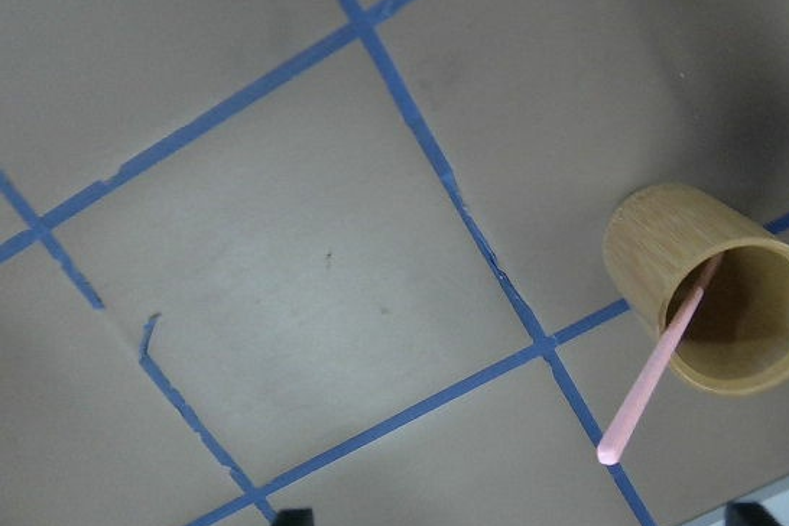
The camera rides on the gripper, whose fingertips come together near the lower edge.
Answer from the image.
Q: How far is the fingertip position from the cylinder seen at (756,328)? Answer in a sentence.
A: The distance from the fingertips to the cylinder seen at (756,328) is 10.0 inches.
